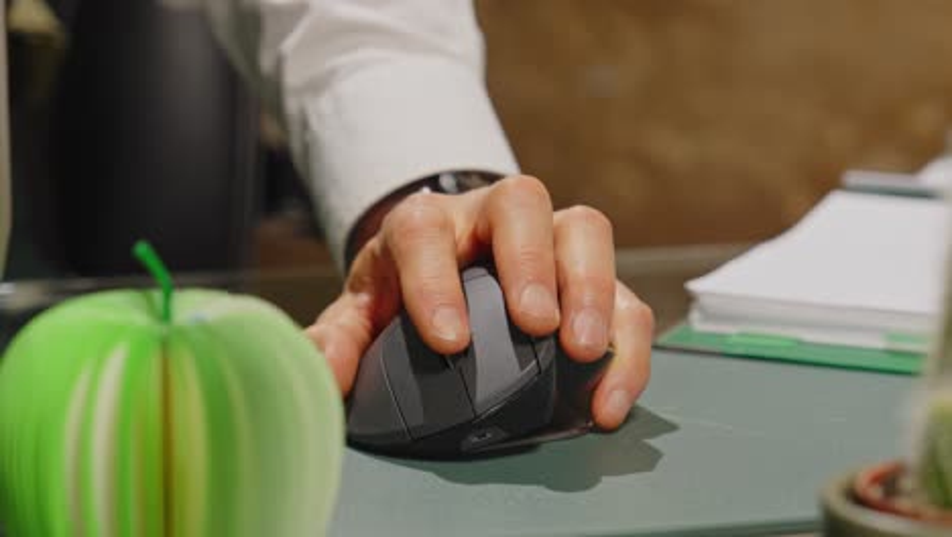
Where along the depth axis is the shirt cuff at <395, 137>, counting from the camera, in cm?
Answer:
109.6 cm
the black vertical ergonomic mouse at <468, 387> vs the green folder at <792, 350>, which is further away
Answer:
the green folder
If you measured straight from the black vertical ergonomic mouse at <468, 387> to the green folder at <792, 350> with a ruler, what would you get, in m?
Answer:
0.206 m
